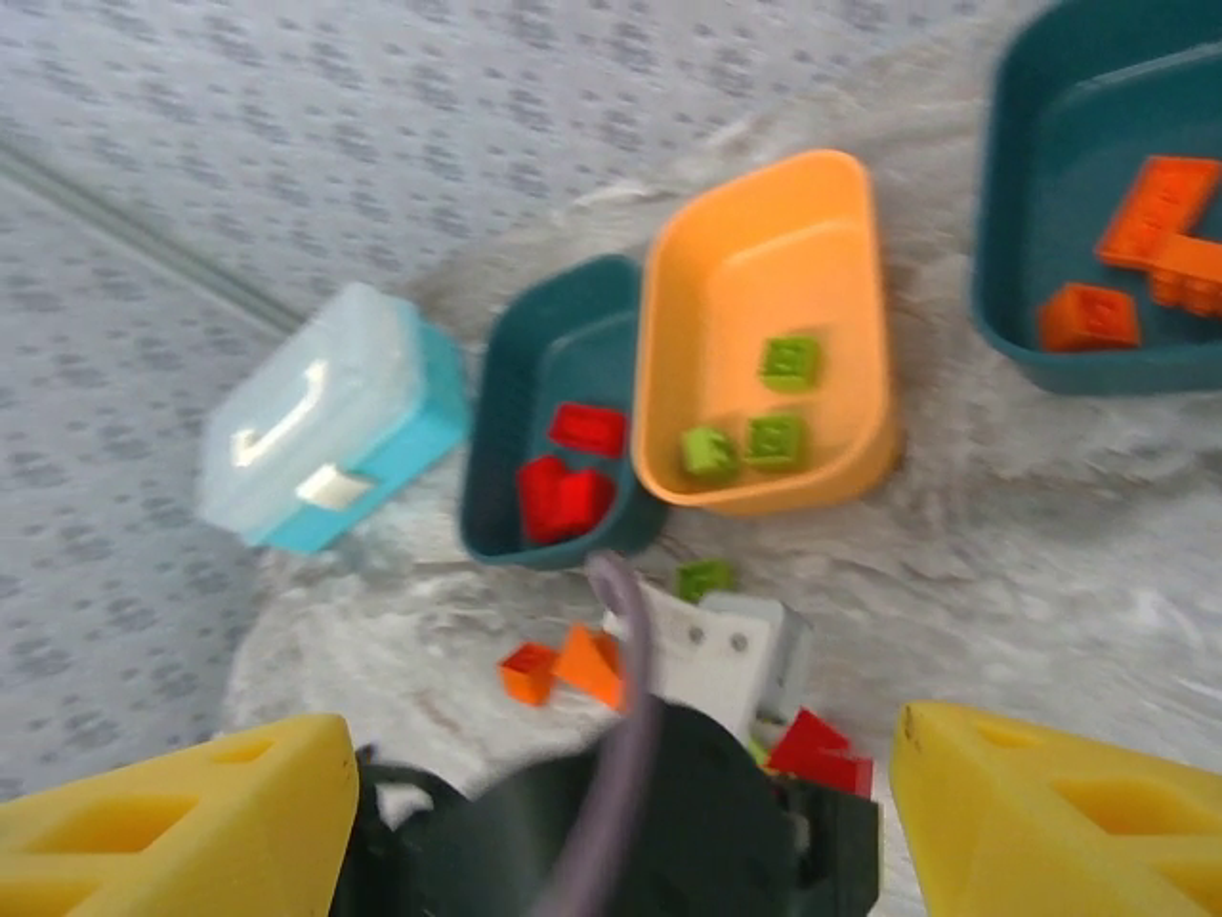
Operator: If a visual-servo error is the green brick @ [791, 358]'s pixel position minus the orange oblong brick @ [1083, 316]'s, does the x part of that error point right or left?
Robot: Left
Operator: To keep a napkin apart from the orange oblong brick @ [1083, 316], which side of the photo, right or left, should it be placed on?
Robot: Left
